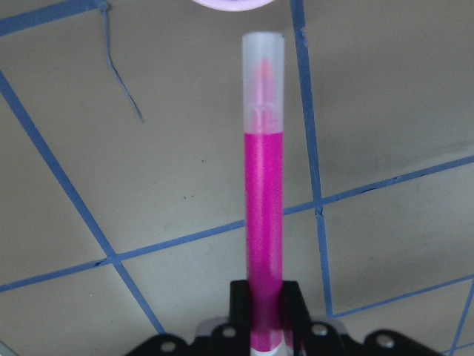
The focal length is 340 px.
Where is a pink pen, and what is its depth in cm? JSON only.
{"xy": [264, 47], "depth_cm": 12.6}
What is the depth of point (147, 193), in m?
0.347
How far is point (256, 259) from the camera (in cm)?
14.0
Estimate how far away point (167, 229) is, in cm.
37.8
